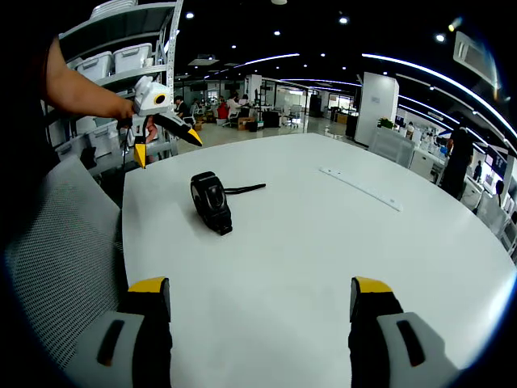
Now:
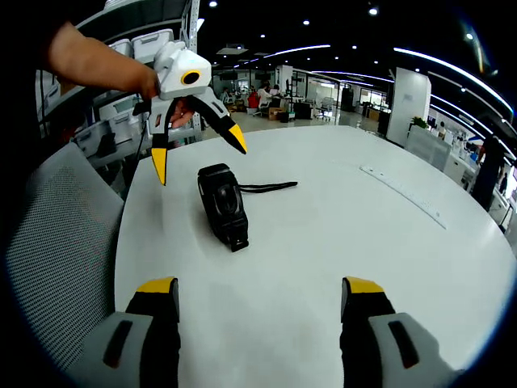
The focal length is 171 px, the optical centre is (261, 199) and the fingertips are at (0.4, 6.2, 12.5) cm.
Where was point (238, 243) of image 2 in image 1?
[225, 228]
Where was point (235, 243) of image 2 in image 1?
[223, 229]
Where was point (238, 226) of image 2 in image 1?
[224, 216]
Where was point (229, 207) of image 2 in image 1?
[217, 201]
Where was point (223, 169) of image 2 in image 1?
[211, 175]
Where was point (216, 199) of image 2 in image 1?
[207, 195]
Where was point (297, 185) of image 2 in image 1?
[266, 187]
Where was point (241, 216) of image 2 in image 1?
[226, 208]
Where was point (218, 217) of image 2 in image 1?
[209, 210]
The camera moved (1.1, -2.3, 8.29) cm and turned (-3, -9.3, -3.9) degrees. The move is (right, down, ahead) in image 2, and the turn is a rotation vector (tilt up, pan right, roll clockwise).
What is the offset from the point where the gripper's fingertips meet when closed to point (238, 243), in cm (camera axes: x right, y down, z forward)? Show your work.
In image 1: (225, 228)
Lens distortion: small
With the camera's turn undone = (225, 228) rotated by (3, 9.3, 3.9) degrees = (252, 217)
Shift in y = 217 - 243 = -26 px
Pixels from centre = 217 - 199 = 18 px
Depth = (focal length × move down - pixels from centre × move ahead) / shift = (171 × (-2.3) - 18 × 8.29) / (-26) = (-393.3 - 149.22) / (-26) = -542.52 / (-26) = 20.9 cm
Right of the camera ≈ -2.9 cm
Down from the camera ≈ 5.5 cm
From the fingertips = (right, down, depth) - fingertips = (-2.9, 5.5, 20.9) - (0.4, 6.2, 12.5) = (-3.3, -0.7, 8.4) cm
Between the fingers? no
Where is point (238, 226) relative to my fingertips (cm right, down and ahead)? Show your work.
In image 1: (224, 216)
Lens distortion: small
With the camera's turn undone = (224, 216) rotated by (3, 9.3, 3.9) degrees = (252, 205)
Shift in y = 205 - 226 = -21 px
Pixels from centre = 205 - 199 = 6 px
Depth = (focal length × move down - pixels from centre × move ahead) / shift = (171 × (-2.3) - 6 × 8.29) / (-21) = (-393.3 - 49.74) / (-21) = -443.04 / (-21) = 21.1 cm
Right of the camera = (x - centre x) × depth / focal length = (238 - 261) × 21.1 / 171 = -2.8 cm
Down from the camera = (y - centre y) × depth / focal length = (226 - 199) × 21.1 / 171 = 3.3 cm
From the fingertips = (right, down, depth) - fingertips = (-2.8, 3.3, 21.1) - (0.4, 6.2, 12.5) = (-3.2, -2.9, 8.6) cm
Between the fingers? no
